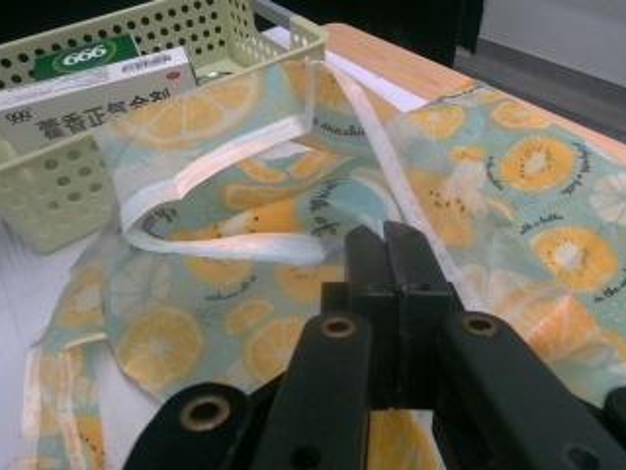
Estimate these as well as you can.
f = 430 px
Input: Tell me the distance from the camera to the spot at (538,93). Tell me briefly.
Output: 1.523 metres.
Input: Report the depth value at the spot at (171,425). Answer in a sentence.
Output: The depth is 0.056 metres.
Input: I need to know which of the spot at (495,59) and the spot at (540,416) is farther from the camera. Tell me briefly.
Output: The spot at (495,59), I'd say.
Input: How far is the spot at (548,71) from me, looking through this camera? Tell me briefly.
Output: Depth: 1.540 metres.
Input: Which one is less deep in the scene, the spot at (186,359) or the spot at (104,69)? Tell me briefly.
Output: The spot at (186,359).
